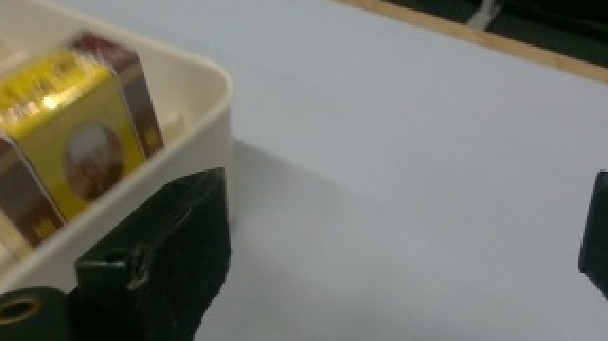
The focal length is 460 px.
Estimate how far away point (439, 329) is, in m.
0.223
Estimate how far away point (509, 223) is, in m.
0.270
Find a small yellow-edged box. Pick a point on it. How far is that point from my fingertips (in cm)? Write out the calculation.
Where the fingertips would meet: pixel (395, 202), depth ≈ 11.2 cm
Small yellow-edged box: pixel (41, 140), depth ≈ 13.0 cm
Ahead = object depth − fingertip depth = 13.0 − 11.2 = 1.8 cm
Right of the fingertips ≈ -9.9 cm
Down from the fingertips ≈ -1.6 cm
Total distance = √(ahead² + right² + down²) = √(1.8² + (-9.9)² + (-1.6)²) = 10.2 cm
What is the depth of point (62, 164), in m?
0.139
